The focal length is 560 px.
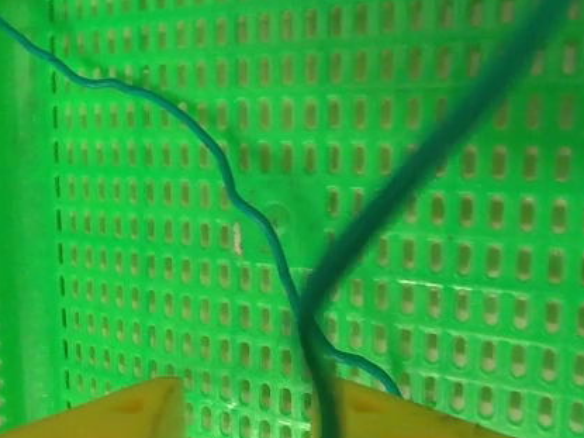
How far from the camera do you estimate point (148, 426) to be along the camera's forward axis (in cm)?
7.3

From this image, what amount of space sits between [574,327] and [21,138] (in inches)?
6.76

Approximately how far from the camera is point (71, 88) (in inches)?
7.01

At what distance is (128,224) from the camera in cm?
17.7

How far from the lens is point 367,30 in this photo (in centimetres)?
14.0

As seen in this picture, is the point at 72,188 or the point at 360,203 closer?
the point at 360,203

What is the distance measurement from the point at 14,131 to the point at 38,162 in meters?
0.013

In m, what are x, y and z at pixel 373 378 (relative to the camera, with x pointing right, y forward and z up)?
(0.021, 0.152, -0.042)

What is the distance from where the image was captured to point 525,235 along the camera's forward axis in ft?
0.440

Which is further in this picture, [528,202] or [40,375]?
[40,375]

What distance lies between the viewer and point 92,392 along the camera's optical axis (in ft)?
0.635

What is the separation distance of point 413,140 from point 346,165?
1.8cm

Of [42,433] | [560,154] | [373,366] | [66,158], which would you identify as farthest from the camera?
[66,158]

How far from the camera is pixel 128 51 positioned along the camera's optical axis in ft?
0.548

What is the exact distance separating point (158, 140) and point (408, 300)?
0.087 m

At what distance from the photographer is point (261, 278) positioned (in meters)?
0.162

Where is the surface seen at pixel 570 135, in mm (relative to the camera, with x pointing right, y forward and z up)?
(62, 127, 19)
